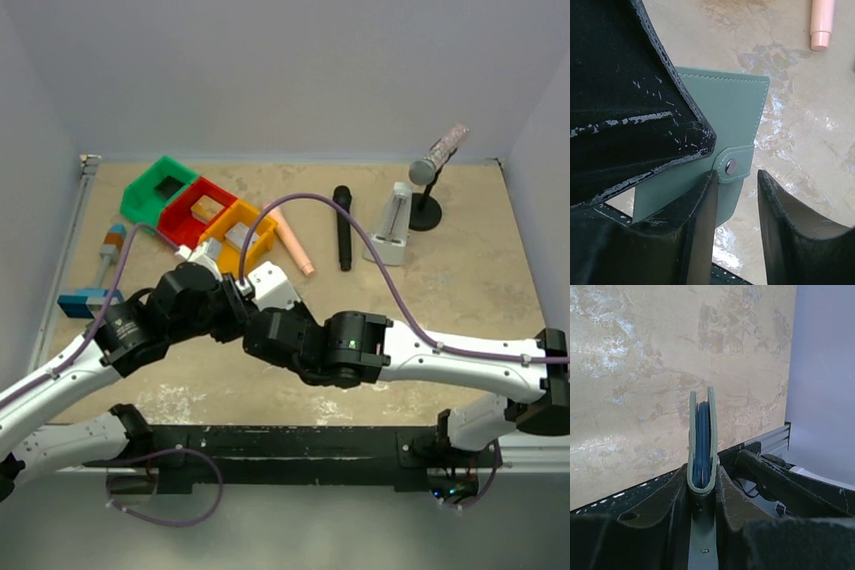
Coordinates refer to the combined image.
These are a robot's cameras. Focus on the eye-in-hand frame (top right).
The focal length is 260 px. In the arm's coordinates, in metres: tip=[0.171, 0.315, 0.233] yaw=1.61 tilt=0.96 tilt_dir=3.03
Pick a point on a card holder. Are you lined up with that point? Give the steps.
Card holder: at (721, 108)
Going straight down, the gripper lands at: (734, 176)
Error right in the picture: about -0.012 m
Error up in the picture: about 0.034 m
Picture right, in the arm's axes = (cos(yaw), sin(yaw)) = (cos(1.61), sin(1.61)) = (-0.039, 0.999)
Picture up, in the arm's axes = (-sin(yaw), cos(yaw)) = (-0.999, -0.039)
Move = error right * picture right + error up * picture up = -0.012 * (-0.039, 0.999) + 0.034 * (-0.999, -0.039) = (-0.033, -0.013) m
Goal = tip + move = (0.171, 0.315) + (-0.033, -0.013) = (0.138, 0.302) m
Length of the move = sqrt((-0.033)^2 + (-0.013)^2) = 0.035 m
Lined up (within 0.02 m)? 0.035 >= 0.02, so no
